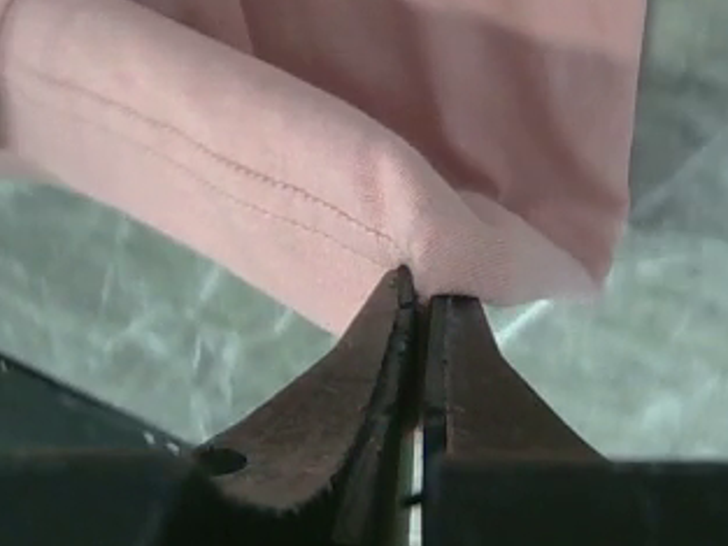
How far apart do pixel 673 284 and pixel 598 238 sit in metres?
0.029

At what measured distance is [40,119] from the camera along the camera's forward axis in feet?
0.623

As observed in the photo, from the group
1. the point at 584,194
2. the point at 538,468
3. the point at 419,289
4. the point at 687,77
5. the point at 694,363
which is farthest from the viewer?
the point at 694,363

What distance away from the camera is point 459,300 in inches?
5.02

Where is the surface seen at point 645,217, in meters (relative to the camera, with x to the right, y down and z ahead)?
(0.077, -0.015, 0.245)

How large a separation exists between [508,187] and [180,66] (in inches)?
4.07

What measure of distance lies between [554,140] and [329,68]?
0.214 feet

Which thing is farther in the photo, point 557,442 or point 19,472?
point 557,442

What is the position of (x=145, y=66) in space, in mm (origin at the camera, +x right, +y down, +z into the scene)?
(-41, -39, 175)

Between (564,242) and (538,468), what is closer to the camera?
(538,468)

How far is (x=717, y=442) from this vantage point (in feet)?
0.917

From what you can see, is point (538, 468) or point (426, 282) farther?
point (426, 282)

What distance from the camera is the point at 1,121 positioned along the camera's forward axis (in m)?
0.196

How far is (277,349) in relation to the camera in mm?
340

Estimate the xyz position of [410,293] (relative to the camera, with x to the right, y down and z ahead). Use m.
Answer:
(0.007, 0.003, 0.133)

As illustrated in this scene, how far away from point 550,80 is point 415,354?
13.6cm

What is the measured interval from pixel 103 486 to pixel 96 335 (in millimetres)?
359

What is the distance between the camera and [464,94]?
0.776 feet

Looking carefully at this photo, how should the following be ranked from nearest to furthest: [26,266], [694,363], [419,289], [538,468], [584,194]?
[538,468] < [419,289] < [584,194] < [694,363] < [26,266]

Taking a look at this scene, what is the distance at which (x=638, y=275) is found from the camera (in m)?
0.256

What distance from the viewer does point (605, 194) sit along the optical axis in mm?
237

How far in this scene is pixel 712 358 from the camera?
262 millimetres

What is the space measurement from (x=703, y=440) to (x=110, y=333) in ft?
0.746
